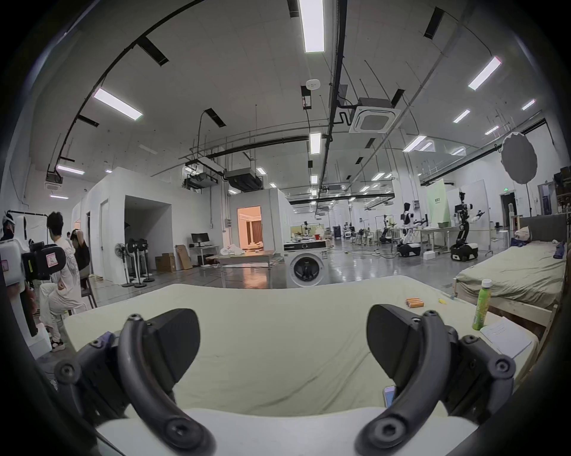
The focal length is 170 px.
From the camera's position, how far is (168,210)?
511.2 centimetres

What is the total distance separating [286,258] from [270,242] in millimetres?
5194

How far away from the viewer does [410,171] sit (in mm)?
5840

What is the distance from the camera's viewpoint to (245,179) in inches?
250.98

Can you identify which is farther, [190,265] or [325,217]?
[325,217]

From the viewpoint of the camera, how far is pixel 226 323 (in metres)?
0.690

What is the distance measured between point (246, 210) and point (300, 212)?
2825 millimetres

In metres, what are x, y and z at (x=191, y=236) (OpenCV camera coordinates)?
(-3.543, 0.318, 5.768)

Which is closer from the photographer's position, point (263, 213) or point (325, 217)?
point (263, 213)

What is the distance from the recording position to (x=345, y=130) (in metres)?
6.447

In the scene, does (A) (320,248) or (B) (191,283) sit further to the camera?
(B) (191,283)

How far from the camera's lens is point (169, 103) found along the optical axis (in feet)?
11.704

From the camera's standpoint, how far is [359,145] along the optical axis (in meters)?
7.707

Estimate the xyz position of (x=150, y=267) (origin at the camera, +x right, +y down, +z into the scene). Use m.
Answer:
(-5.311, 1.535, 5.154)

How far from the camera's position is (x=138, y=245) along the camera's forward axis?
3173 mm

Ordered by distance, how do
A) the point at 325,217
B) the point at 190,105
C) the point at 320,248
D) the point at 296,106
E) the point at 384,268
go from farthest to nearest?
the point at 325,217 → the point at 296,106 → the point at 190,105 → the point at 384,268 → the point at 320,248

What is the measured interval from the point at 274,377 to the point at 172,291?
3.885 feet

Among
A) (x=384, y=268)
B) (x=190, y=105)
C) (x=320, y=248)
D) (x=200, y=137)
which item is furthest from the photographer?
(x=200, y=137)

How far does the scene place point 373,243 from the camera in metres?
7.884

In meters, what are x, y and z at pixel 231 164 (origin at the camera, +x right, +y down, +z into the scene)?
(-2.596, -3.071, 7.427)

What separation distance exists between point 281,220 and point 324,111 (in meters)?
4.923

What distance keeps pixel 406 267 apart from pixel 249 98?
6534mm

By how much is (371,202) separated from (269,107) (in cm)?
679.3
